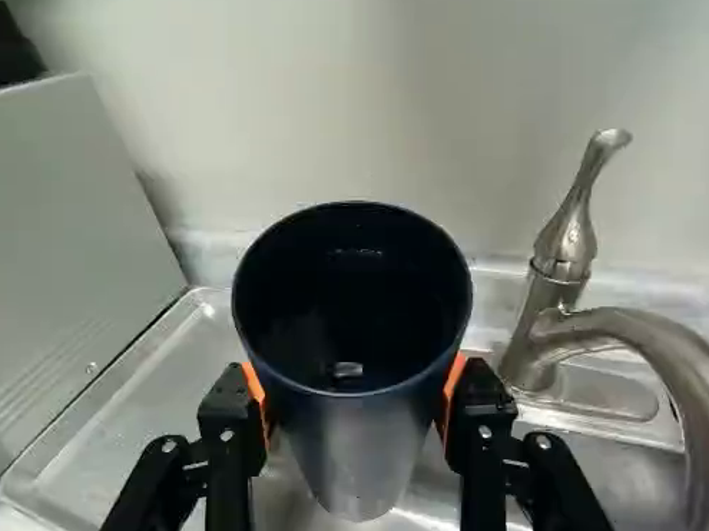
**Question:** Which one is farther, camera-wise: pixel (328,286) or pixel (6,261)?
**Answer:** Pixel (6,261)

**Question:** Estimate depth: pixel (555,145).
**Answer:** 348 mm

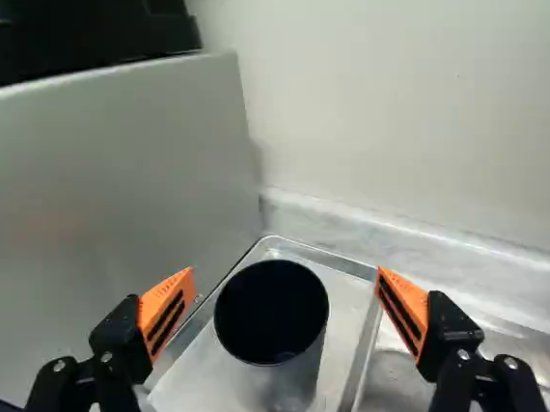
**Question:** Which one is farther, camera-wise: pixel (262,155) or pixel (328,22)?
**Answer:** Pixel (262,155)

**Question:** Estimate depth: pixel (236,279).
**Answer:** 198 mm

